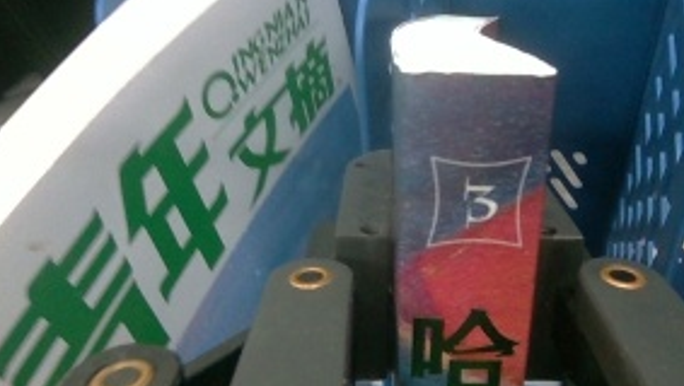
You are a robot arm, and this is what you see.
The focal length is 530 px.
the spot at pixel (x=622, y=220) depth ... 22.6 centimeters
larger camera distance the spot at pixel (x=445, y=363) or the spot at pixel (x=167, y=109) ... the spot at pixel (x=167, y=109)
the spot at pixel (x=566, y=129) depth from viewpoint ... 23.5 centimeters
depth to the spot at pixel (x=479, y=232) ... 6.4 centimeters
